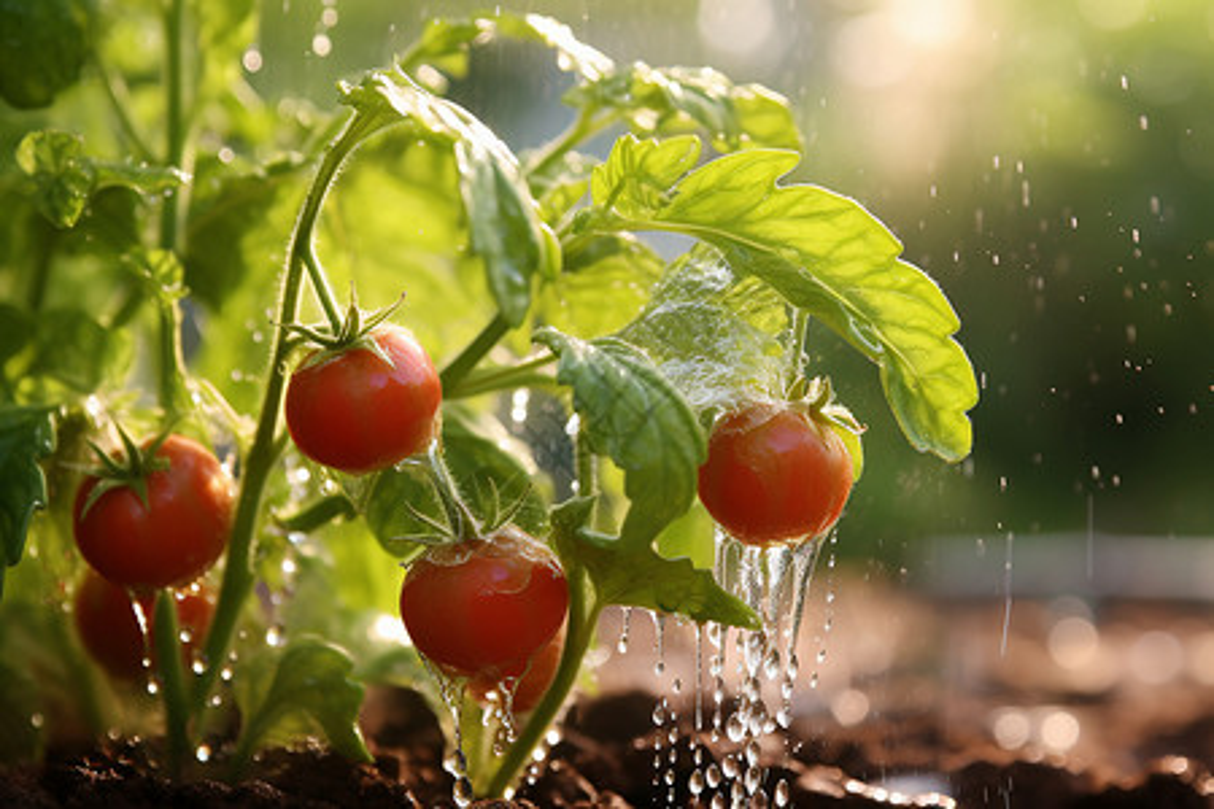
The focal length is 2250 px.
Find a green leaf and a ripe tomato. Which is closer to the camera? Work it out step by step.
Green leaf: at (627, 84), depth ≈ 57.4 cm
Ripe tomato: at (484, 602), depth ≈ 49.2 cm
Depths: 49.2 < 57.4
Closer to the camera: ripe tomato
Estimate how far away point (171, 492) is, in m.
0.545
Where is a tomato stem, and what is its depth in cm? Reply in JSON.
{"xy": [271, 416], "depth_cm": 53.3}
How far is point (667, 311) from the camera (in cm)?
52.1
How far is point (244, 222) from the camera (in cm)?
63.4
